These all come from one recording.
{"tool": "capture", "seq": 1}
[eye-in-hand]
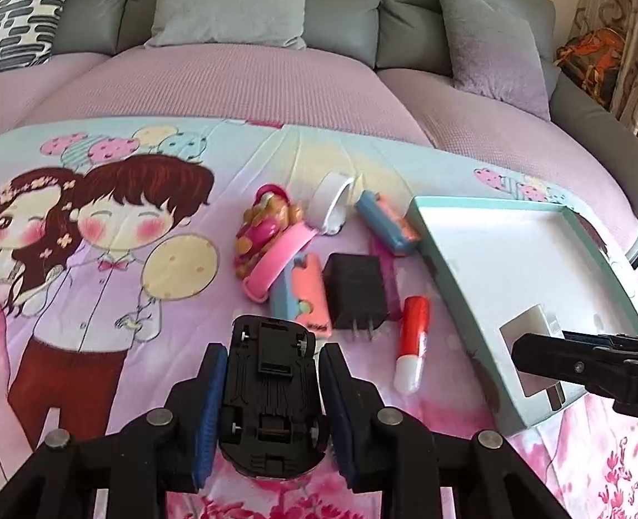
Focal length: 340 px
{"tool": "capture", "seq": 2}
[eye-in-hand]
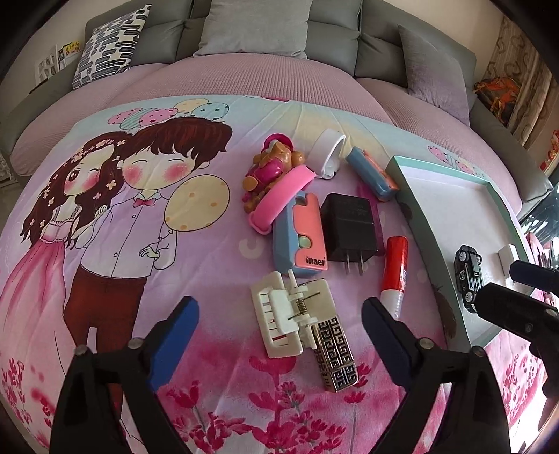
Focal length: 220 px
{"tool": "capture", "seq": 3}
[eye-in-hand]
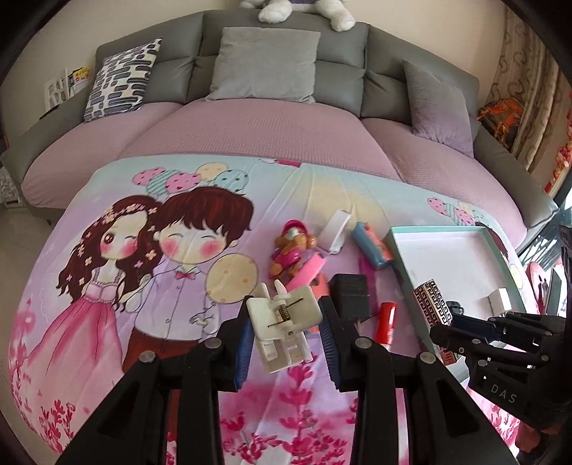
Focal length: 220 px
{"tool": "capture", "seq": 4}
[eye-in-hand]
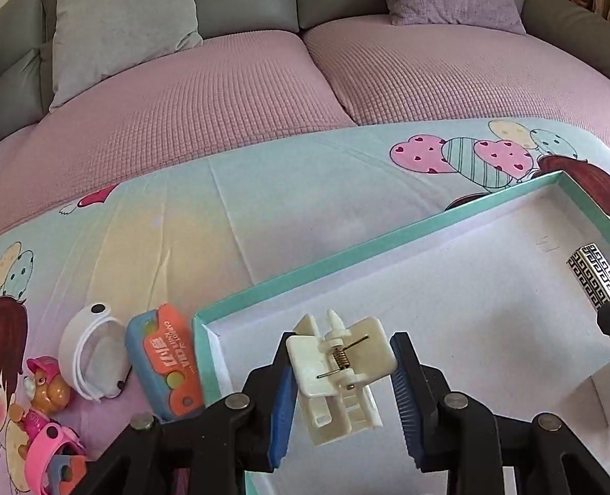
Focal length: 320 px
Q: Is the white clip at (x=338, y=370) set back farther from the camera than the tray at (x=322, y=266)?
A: Nope
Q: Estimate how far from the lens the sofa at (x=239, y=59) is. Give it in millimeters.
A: 481 mm
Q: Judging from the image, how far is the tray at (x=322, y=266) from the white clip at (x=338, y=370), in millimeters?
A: 75 mm
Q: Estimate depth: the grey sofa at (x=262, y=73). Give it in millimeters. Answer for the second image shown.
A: 404 mm
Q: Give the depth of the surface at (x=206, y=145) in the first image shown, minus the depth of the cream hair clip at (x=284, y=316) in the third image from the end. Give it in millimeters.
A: 266 mm
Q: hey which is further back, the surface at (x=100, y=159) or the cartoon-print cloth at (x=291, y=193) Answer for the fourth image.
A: The surface at (x=100, y=159)
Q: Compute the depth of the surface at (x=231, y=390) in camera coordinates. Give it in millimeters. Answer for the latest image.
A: 158 mm
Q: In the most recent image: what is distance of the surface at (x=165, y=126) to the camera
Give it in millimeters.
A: 360 mm
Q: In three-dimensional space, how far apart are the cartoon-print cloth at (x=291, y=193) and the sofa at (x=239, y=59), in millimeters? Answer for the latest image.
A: 386 mm
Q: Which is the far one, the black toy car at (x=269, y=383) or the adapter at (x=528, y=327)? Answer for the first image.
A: The adapter
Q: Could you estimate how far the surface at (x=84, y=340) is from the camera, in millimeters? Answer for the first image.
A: 188 mm
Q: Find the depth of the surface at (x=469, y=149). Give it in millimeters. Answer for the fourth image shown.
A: 258 mm
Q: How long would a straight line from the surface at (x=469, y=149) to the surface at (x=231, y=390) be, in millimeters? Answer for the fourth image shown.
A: 276 mm
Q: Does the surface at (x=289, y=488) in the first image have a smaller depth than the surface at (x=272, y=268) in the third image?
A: Yep
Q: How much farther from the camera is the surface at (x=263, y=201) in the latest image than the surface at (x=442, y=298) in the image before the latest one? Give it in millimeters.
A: 89 mm
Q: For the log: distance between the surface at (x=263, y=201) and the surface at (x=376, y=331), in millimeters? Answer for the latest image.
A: 160 mm
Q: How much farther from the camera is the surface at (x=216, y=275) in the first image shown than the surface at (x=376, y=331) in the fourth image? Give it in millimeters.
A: 143 mm
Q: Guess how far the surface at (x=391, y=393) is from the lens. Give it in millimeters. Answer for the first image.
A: 218 mm
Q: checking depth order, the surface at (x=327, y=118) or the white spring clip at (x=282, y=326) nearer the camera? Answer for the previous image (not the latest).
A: The white spring clip at (x=282, y=326)
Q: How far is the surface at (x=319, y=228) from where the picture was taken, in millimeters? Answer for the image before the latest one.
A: 305 mm
